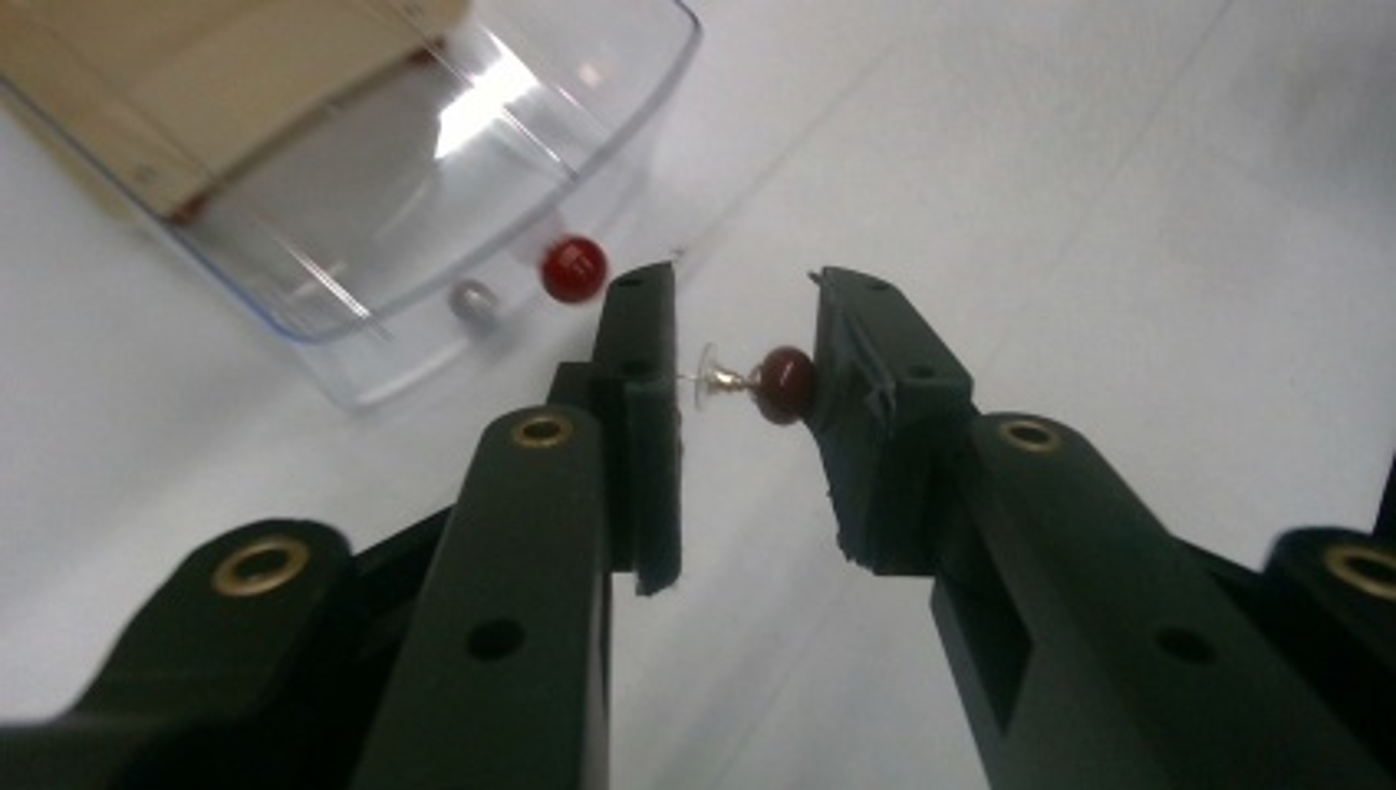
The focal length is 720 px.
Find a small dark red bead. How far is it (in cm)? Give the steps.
Pixel: (788, 370)
Edge pixels: (785, 347), (785, 422)
Size in the image = 422 - 347 = 75 px
Physical size: about 1.2 cm
Depth = focal length * physical size / size in the image = 720 * 1.2 / 75 = 11.5 cm
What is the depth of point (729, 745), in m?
0.156
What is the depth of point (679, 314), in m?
0.205
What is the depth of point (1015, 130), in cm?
25.0
